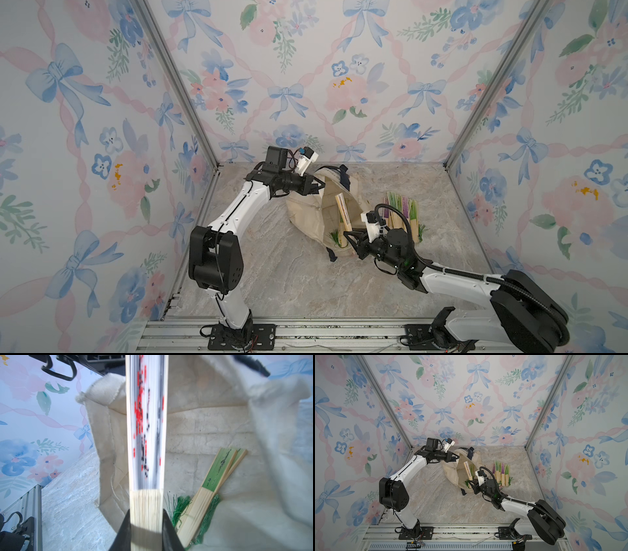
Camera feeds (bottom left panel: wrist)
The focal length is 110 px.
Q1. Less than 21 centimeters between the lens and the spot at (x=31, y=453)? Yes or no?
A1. No.

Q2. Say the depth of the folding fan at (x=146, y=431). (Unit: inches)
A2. Looks like 2.7 inches.

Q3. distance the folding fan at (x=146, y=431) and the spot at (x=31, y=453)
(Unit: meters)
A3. Around 0.691 meters.

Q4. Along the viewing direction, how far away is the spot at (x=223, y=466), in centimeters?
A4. Approximately 22.6 centimeters.

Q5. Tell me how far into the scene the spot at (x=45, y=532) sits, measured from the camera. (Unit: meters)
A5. I'd estimate 0.327 meters.

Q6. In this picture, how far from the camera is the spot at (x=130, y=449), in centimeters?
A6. It's about 7.0 centimeters away.

